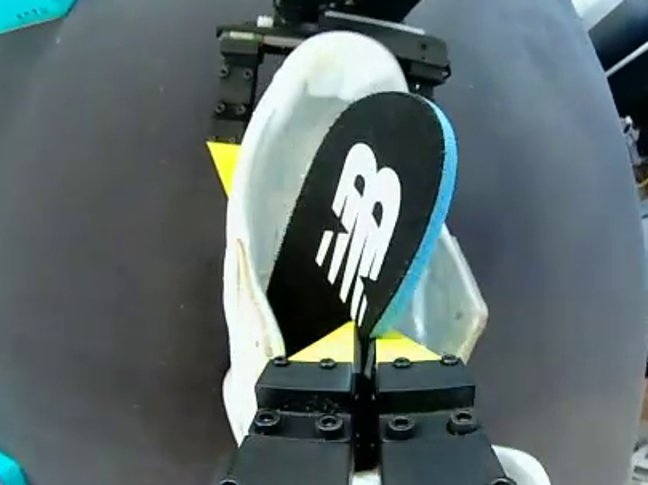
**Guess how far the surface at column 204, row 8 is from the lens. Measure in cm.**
Looks like 22.5 cm.

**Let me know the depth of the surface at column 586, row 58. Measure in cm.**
29.0 cm or so.

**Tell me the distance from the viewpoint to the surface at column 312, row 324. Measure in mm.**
Maybe 123 mm.

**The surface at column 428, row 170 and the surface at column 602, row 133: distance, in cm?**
Best guess: 34.8 cm.

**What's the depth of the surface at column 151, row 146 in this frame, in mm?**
206 mm or so.

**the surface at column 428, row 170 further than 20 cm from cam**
No.

